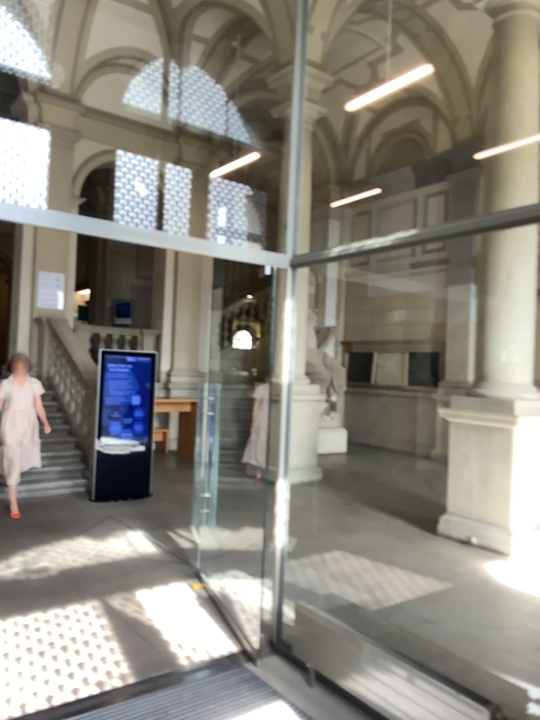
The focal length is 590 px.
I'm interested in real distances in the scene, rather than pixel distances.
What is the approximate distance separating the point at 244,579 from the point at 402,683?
217 centimetres

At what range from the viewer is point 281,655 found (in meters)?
3.39

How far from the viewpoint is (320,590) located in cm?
439

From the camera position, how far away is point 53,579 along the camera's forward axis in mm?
4305

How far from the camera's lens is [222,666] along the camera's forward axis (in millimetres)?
3229

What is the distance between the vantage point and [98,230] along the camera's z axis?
289 cm

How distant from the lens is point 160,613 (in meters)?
3.83

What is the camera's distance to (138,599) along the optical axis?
13.2 ft

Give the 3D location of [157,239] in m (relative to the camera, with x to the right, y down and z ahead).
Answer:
(-0.60, -0.61, 3.18)

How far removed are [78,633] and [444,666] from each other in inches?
84.4

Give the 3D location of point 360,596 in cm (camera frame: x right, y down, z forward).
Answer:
(67, 178, 429)

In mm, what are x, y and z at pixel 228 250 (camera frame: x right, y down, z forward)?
(-238, -591, 3408)

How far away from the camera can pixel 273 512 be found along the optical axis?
3.57 metres

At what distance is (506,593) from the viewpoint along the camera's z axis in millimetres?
4410
